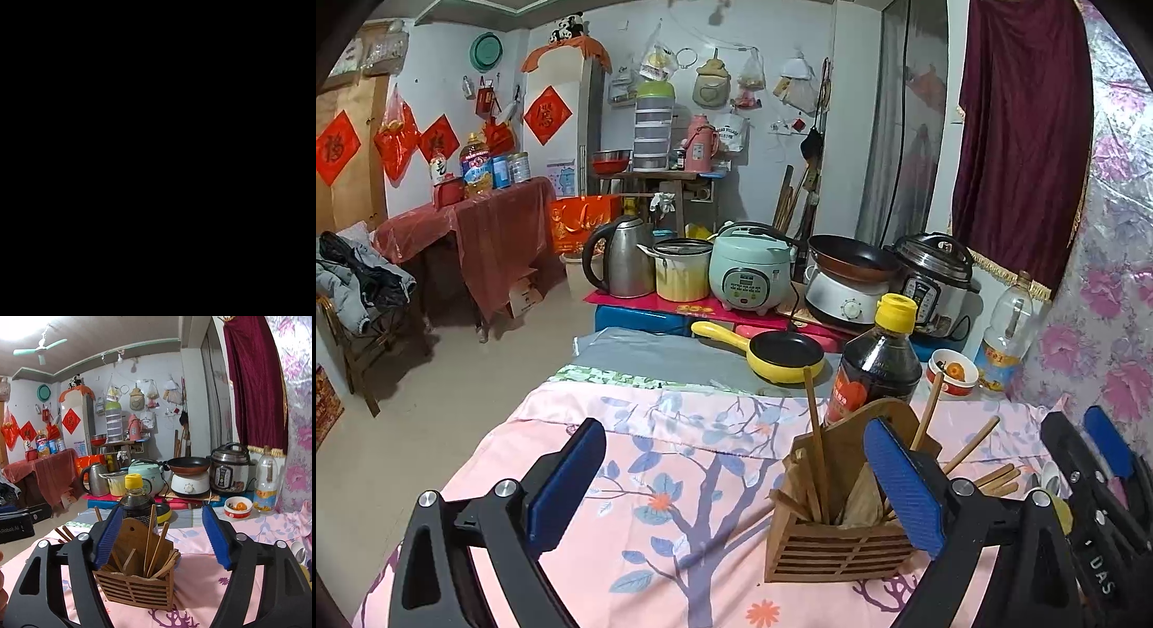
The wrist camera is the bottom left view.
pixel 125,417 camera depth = 225.5 centimetres
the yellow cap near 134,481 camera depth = 26.5 centimetres
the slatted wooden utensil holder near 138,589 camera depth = 20.1 centimetres
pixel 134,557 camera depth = 23.4 centimetres
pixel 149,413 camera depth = 215.9 centimetres
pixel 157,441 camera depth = 233.4 centimetres
